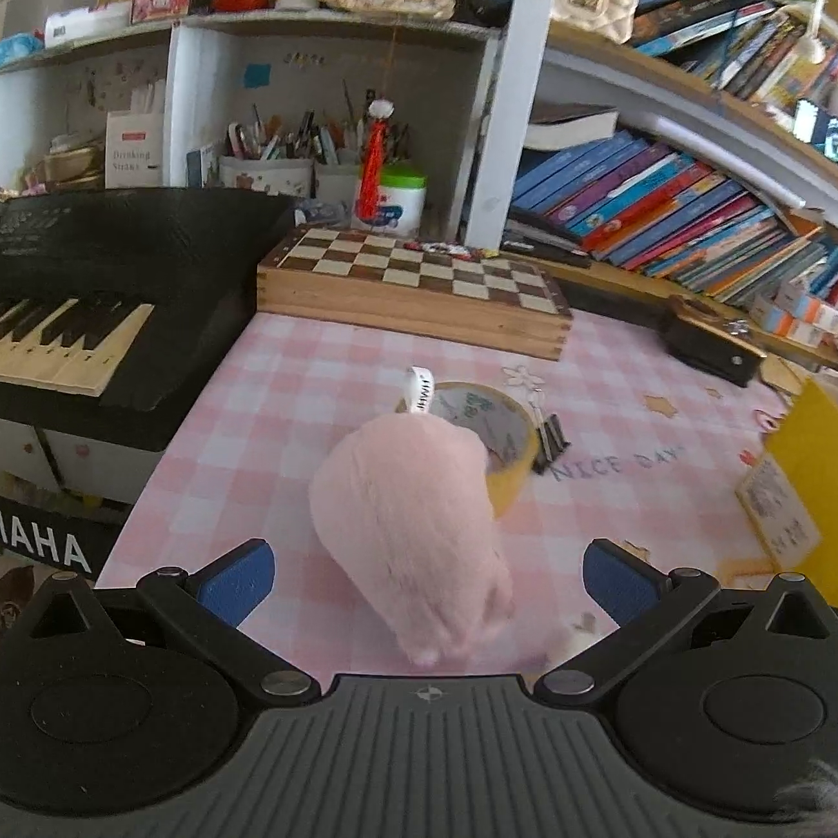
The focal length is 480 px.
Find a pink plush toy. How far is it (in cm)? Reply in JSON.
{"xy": [403, 513], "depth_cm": 18.0}
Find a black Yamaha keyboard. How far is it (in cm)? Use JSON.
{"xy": [80, 312], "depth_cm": 34.1}
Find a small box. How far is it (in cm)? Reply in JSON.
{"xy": [134, 135], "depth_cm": 49.4}
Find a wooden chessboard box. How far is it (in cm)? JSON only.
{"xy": [352, 278], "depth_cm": 39.7}
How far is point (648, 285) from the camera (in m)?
0.58
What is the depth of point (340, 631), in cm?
20.8
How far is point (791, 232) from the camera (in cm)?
53.7
